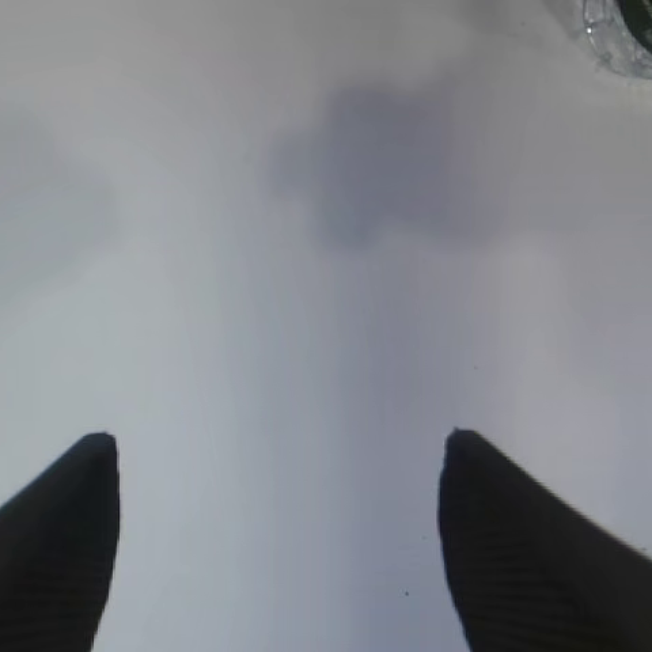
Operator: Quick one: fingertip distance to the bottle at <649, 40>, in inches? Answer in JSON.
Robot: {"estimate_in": 9.2}
